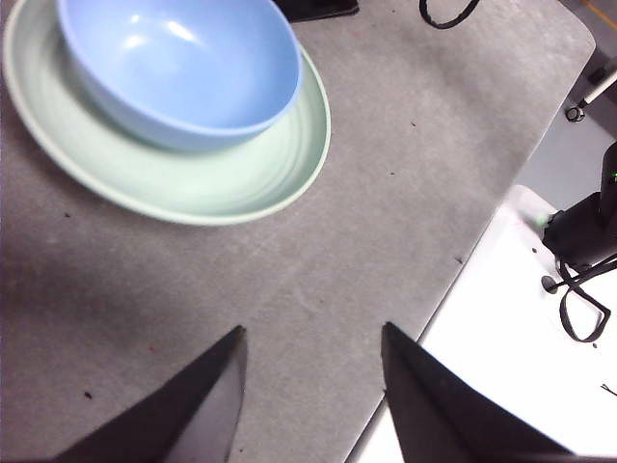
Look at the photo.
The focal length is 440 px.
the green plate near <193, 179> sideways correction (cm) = left: 9.7
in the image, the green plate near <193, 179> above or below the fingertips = above
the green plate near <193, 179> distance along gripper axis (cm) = 23.1
